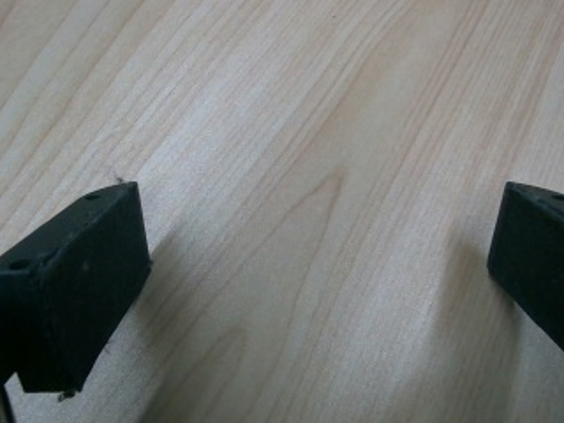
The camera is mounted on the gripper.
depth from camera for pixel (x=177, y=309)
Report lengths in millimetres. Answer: 94 millimetres, roughly.
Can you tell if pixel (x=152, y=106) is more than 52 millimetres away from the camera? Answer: Yep
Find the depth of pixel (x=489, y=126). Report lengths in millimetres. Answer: That's 114 millimetres.
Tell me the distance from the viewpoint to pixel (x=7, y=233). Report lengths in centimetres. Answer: It's 10.2 centimetres away.
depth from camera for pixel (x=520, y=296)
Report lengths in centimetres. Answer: It's 7.7 centimetres away.
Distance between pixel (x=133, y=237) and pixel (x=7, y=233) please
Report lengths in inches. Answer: About 1.9 inches apart.
